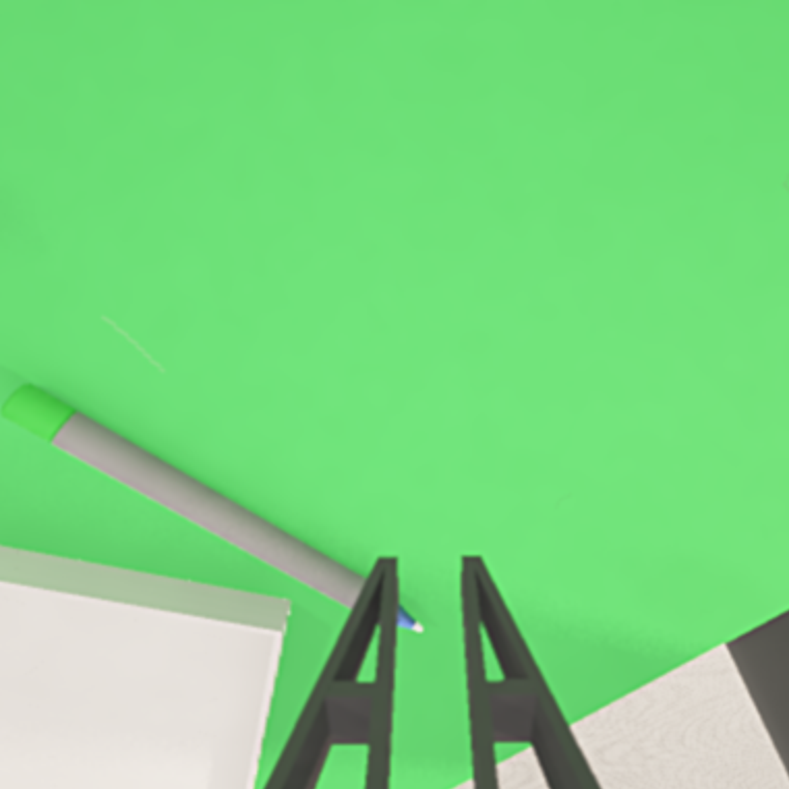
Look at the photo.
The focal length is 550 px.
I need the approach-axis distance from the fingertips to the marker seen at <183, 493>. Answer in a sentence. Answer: It's 2.0 inches.
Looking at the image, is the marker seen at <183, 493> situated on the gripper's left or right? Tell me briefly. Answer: Left, that's it.
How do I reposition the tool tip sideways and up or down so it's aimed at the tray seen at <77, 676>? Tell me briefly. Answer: 5.6 inches left and 4.9 inches down.
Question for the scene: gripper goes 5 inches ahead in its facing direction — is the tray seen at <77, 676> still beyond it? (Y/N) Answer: N
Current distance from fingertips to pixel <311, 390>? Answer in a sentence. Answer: I estimate 2.7 inches.
